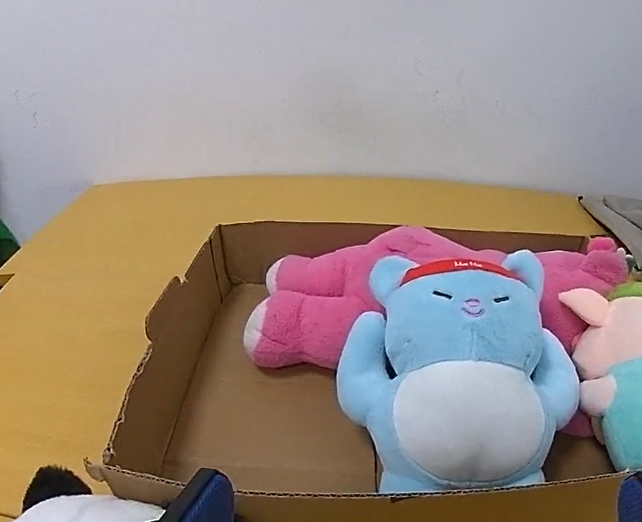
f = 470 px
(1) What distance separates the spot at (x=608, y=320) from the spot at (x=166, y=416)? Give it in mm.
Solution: ~373 mm
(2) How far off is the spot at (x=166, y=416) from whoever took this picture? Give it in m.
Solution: Depth: 0.357 m.
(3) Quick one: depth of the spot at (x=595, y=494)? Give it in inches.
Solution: Its depth is about 9.2 in.
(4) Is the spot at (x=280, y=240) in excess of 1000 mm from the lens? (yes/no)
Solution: No.
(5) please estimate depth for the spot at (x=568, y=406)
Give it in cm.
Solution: 28.8 cm.
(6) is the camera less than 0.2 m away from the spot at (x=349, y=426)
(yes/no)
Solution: No.
